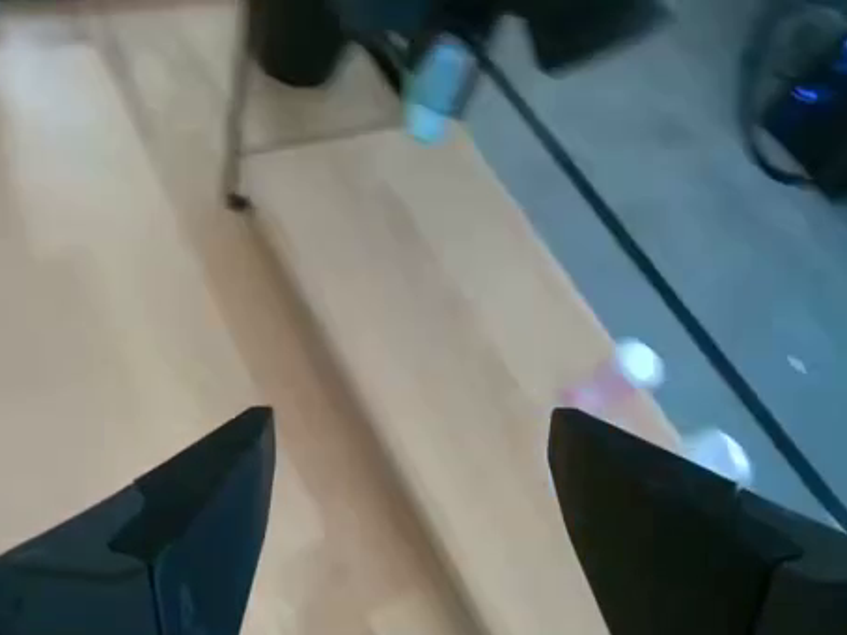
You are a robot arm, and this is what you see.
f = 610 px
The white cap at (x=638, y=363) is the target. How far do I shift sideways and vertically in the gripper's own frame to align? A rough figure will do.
It's 153 millimeters right and 82 millimeters down in the gripper's frame.
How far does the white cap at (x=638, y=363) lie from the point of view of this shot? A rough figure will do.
Looks like 346 millimeters.
